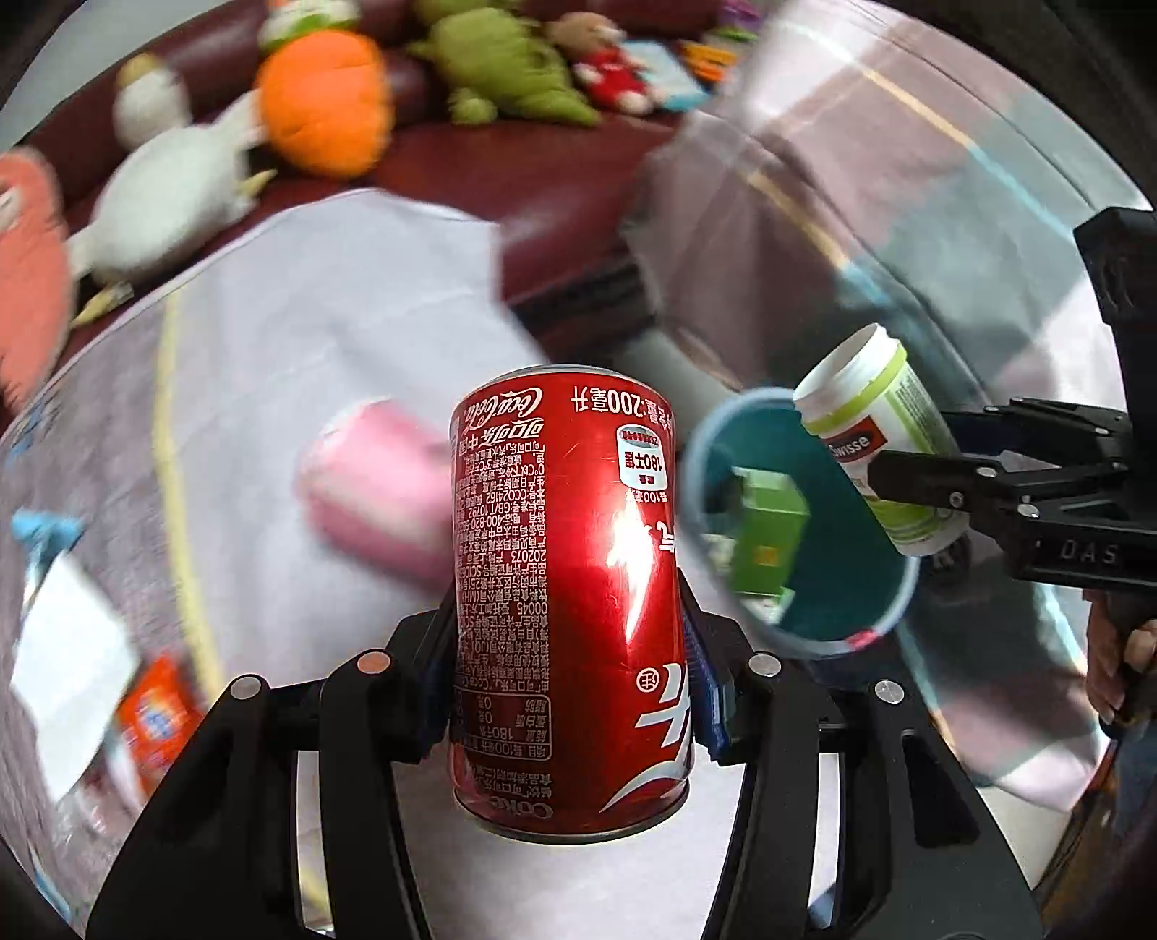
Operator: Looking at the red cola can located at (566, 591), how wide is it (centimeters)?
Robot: 4.6 cm.
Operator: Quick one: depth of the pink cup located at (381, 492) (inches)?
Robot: 6.2 in.
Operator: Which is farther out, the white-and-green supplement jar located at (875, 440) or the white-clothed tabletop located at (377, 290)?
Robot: The white-clothed tabletop.
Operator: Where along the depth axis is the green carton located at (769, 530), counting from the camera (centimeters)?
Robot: 37.2 cm.
